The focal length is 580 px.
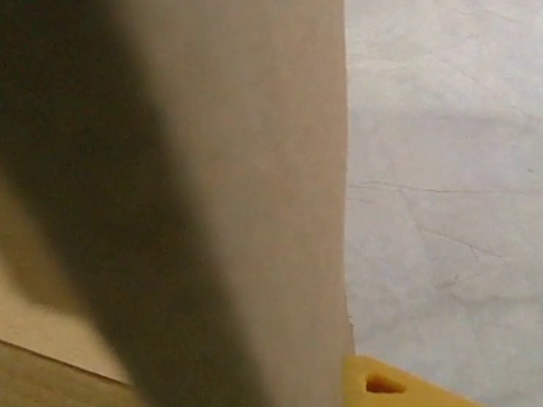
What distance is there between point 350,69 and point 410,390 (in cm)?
18.0

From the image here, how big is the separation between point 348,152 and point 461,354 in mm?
85

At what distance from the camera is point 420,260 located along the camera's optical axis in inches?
6.78

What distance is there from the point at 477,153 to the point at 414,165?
0.022m

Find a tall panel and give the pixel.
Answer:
(185,115)

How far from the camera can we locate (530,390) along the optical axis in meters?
0.141

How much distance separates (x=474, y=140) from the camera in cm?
19.9

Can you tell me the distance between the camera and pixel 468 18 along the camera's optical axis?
0.805 feet

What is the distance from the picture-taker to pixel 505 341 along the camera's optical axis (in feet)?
0.494

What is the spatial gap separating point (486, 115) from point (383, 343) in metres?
0.097

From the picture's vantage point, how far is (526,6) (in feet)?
0.795

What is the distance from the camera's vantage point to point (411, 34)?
0.246 metres

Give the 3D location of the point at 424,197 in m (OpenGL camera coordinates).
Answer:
(0.051, 0.002, -0.187)

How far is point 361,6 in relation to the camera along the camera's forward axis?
26.8 cm

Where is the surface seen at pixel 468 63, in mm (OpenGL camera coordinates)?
(80, 56, -225)
